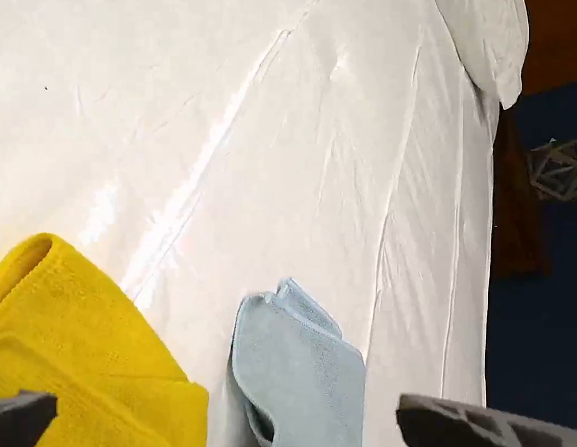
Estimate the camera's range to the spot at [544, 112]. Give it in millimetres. 2056 millimetres.
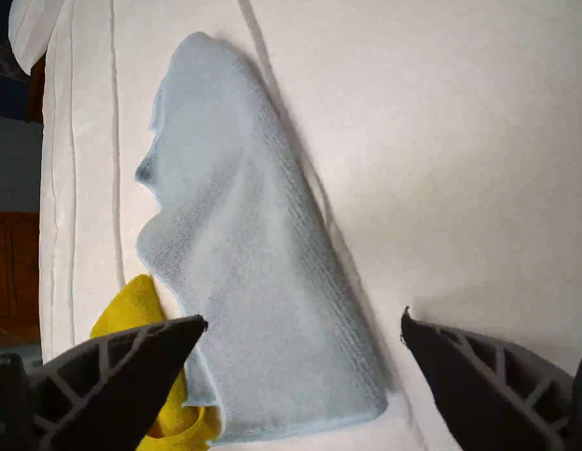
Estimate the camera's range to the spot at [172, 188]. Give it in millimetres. 237 millimetres.
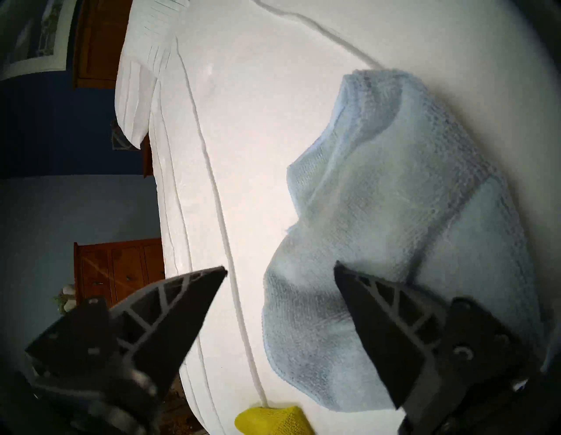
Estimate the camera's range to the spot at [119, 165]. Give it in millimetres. 2051 millimetres.
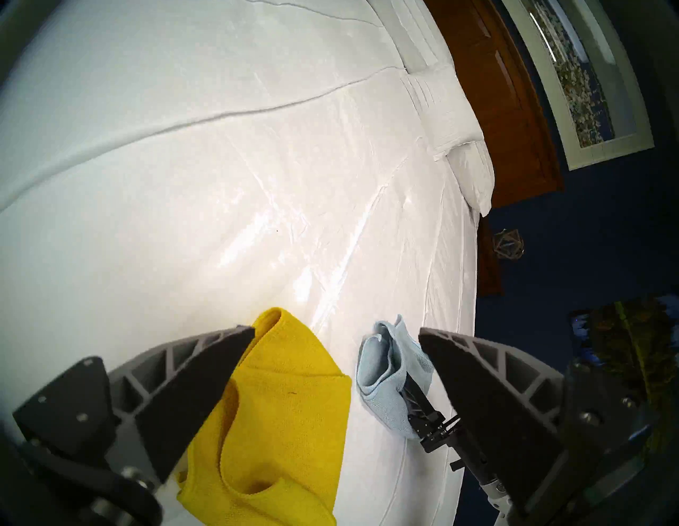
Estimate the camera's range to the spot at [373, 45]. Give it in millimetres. 760 millimetres.
